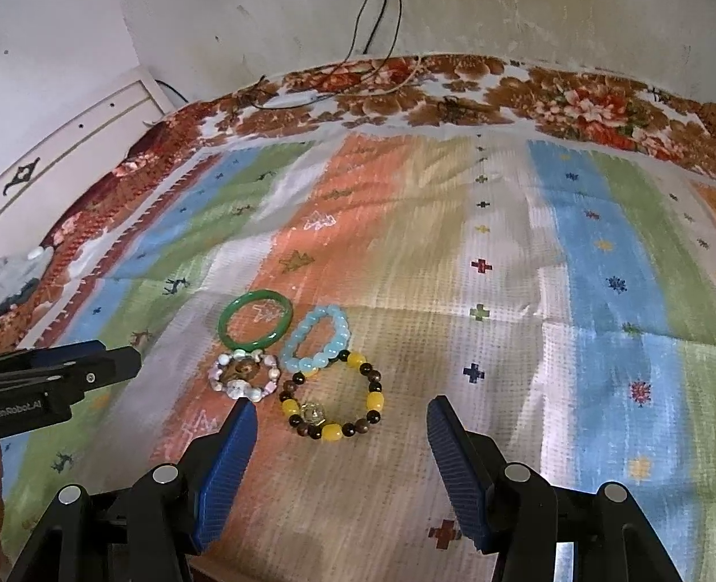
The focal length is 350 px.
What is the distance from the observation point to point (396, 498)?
7.47 inches

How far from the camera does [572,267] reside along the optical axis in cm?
29.3

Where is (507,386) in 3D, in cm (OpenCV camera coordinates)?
(10.8, 6.6, 22.9)

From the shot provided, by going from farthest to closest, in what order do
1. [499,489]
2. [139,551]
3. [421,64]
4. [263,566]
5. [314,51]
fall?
[314,51] → [421,64] → [263,566] → [499,489] → [139,551]

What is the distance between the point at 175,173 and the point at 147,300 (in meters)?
0.440

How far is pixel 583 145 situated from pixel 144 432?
74.0cm

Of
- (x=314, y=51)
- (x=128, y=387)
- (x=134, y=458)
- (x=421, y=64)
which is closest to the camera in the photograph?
(x=134, y=458)

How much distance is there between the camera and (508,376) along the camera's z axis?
234mm

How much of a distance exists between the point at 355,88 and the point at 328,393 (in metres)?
0.784

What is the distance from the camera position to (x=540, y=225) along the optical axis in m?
0.344

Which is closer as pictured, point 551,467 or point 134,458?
point 551,467

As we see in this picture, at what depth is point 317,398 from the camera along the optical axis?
0.829ft

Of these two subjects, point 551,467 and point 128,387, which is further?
point 128,387

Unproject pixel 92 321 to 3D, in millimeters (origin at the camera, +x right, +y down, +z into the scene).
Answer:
(-356, 33, 373)

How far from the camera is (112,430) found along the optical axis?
0.245 metres

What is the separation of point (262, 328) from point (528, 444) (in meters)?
0.243

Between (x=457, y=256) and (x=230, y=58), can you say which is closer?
(x=457, y=256)

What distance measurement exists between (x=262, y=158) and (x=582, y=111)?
0.670 metres

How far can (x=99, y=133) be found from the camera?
2.646 feet

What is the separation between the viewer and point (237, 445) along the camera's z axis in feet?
0.302

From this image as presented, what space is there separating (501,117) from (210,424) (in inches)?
27.17

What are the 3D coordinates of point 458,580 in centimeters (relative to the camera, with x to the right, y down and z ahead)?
(5.9, 15.9, 14.0)

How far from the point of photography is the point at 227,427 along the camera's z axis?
9.3 centimetres
